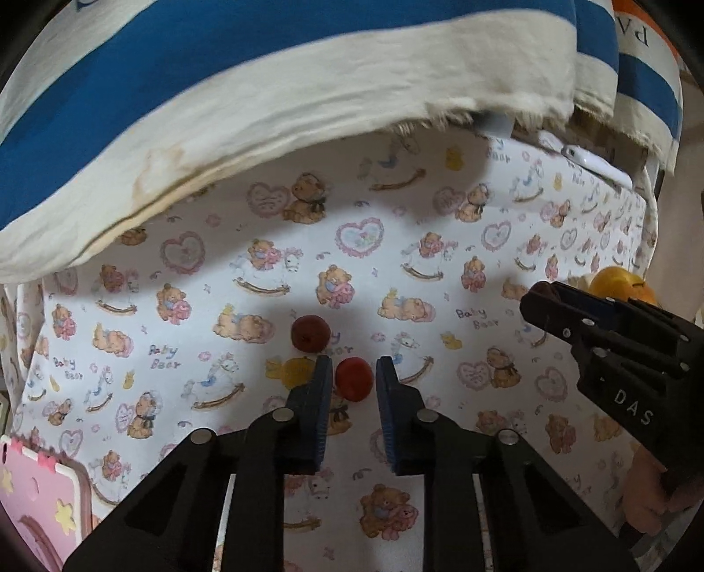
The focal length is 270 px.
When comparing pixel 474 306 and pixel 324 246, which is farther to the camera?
pixel 474 306

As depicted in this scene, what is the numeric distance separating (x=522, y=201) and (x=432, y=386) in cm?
18.0

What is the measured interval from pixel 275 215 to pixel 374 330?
11.1cm

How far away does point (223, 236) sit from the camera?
17.0 centimetres

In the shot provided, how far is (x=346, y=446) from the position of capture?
13.6cm

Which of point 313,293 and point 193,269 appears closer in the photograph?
point 193,269

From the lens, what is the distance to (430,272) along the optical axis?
227 millimetres

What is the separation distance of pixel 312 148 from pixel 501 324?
0.206 metres

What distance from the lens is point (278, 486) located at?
5.0 centimetres

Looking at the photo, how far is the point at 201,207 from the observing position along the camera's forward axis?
0.506 feet

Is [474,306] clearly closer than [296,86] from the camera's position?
No

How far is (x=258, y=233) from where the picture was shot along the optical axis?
177mm

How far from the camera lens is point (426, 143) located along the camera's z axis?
157mm

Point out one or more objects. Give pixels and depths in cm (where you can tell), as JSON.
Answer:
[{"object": "bear-print counter", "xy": [389, 554]}, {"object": "small red fruit", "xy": [353, 379], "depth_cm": 15.3}]

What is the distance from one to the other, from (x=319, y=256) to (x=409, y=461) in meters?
0.159

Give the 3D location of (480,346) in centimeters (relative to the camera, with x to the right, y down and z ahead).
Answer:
(10.3, 4.2, 19.4)

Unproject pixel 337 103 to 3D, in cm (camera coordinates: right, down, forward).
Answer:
(-0.5, -7.4, 8.6)

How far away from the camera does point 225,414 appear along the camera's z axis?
146 mm
